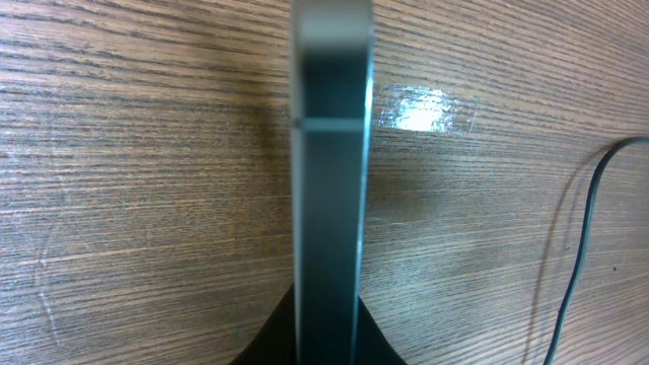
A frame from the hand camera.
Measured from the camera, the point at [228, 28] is 3.7in away.
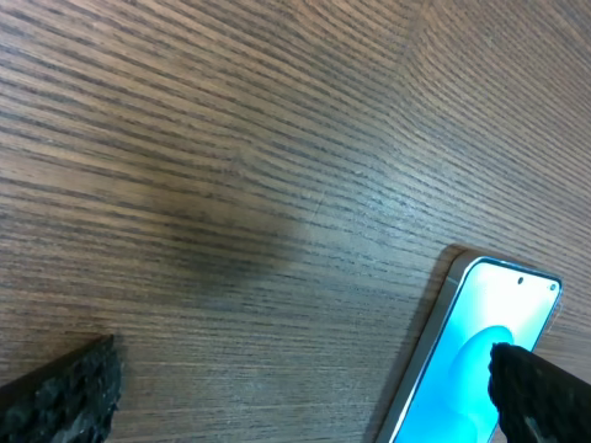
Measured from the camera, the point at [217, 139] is 3.8in away.
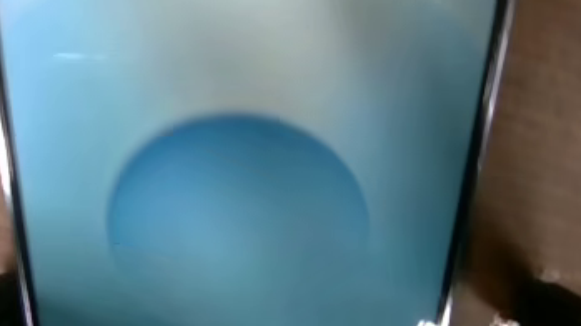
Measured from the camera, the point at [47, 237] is 3.3in away.
